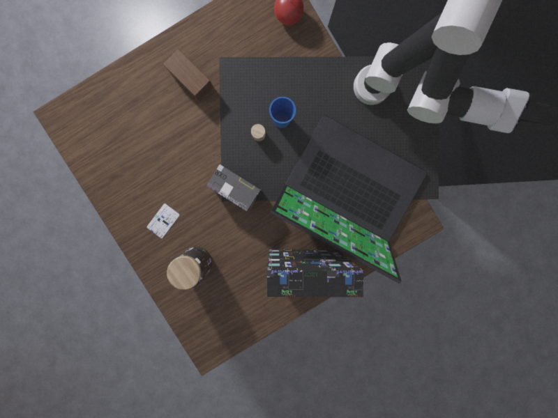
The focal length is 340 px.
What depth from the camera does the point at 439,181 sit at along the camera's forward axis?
58.90 inches

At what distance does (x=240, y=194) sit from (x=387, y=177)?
0.416 m

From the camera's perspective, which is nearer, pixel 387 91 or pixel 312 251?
pixel 387 91

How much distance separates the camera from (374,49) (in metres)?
1.369

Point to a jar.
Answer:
[189,268]

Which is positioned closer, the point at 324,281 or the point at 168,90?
the point at 324,281

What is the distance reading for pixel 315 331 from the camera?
5.643 ft

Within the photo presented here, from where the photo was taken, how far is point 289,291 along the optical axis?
70.7 centimetres

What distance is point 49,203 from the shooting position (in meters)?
1.678

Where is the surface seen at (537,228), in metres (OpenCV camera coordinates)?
(1.289, 0.096, 1.715)

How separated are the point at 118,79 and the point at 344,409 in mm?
1763

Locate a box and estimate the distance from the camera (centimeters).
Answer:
(234,188), 89.7 centimeters

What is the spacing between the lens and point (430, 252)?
1712 millimetres

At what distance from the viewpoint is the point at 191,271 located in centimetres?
83.8

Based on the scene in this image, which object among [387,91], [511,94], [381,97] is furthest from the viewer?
[381,97]

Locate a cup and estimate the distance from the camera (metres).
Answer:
(282,111), 0.962 metres

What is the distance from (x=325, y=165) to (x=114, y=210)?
60.9 centimetres

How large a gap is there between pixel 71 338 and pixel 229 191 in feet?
4.574

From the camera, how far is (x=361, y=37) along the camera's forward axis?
1.417m

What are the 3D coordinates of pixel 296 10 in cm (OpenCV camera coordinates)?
(4.6, -51.9, 89.7)
